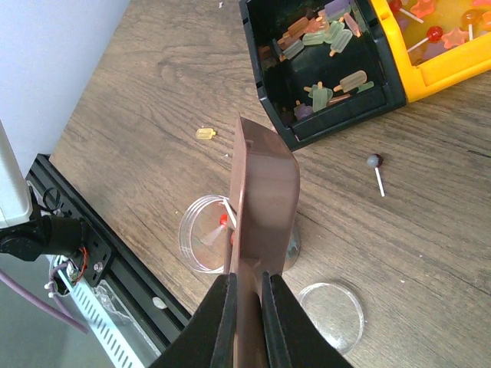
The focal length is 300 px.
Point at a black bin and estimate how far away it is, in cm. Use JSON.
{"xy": [266, 18], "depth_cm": 36.2}
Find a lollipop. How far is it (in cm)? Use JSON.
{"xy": [435, 32], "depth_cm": 28.4}
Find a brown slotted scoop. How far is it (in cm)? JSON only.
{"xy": [265, 182], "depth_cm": 10.7}
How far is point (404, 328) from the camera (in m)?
0.254
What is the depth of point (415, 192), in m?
0.274
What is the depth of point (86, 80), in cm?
70.3
